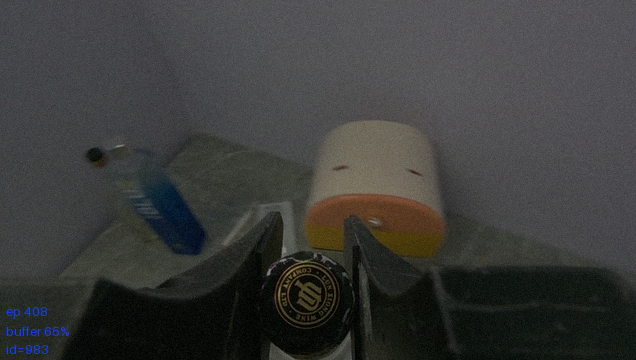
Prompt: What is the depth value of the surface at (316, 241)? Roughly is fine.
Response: 58 cm

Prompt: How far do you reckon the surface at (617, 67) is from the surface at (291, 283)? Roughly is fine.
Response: 53 cm

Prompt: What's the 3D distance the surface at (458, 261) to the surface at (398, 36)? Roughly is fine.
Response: 45 cm

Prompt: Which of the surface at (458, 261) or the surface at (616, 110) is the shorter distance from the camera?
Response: the surface at (616, 110)

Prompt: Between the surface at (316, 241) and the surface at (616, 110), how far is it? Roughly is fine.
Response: 48 cm

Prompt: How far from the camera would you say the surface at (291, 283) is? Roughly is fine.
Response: 10 cm

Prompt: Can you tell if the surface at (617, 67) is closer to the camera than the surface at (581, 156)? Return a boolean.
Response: true

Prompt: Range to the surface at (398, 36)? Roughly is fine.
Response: 51 cm

